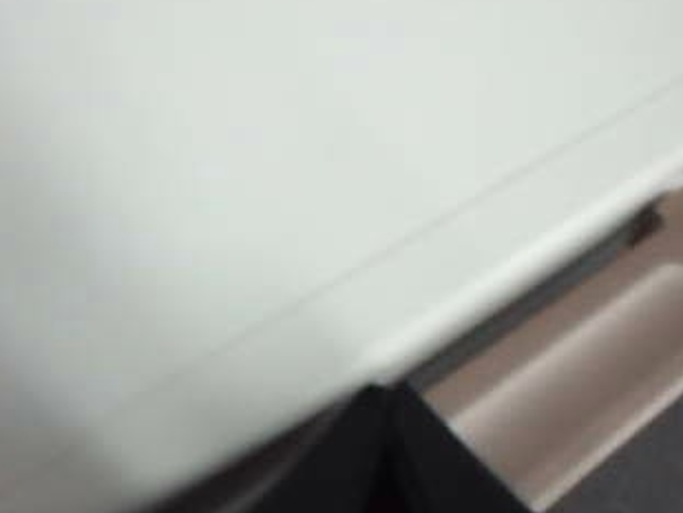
**Question:** Which is farther out, point [281, 34] or point [36, 503]? Tell me briefly.
**Answer:** Of the two, point [281, 34] and point [36, 503], the farther is point [281, 34].

**Question:** hey which is further back, point [151, 16] or point [317, 372]
Tell me briefly.
**Answer:** Of point [151, 16] and point [317, 372], the more remote from the camera is point [151, 16].

**Question:** Are the camera and point [206, 248] separated by more than 6 centimetres?
**Answer:** Yes.

**Question:** Point [317, 312] is it farther from camera than point [670, 49]?
**Answer:** No.

**Question:** how far between point [206, 248] and point [36, 503]
Tell me briefly.
**Answer:** The vector from point [206, 248] to point [36, 503] has a length of 3.8 centimetres.

**Question:** How far apart, point to point, are point [281, 34] and point [151, 16]? Tell me briefly.
**Answer:** Point [281, 34] and point [151, 16] sit about 2.0 centimetres from each other.

